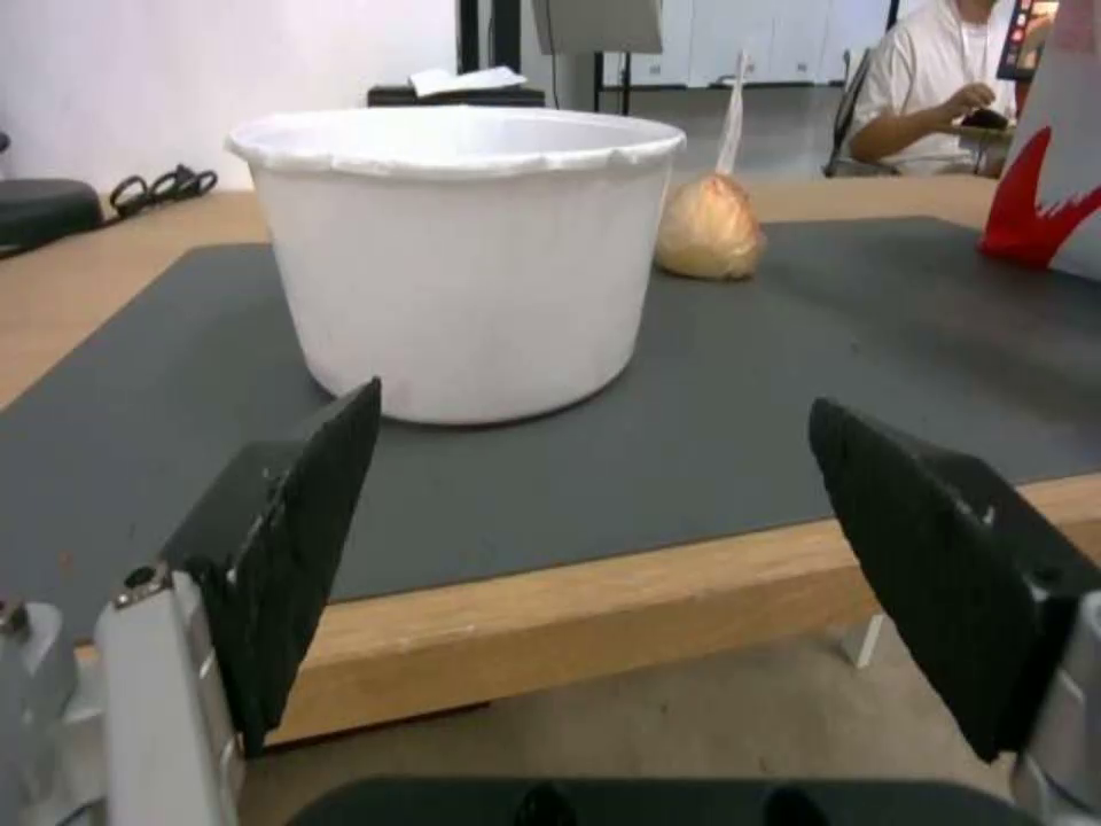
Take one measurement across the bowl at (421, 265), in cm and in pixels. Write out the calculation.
Physical size ≈ 18.4 cm
Edge pixels: (276, 265), (650, 265)
Apparent size = 650 - 276 = 374 px
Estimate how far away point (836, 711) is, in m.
1.109
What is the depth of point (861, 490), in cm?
11.0
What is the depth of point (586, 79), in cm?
273.4
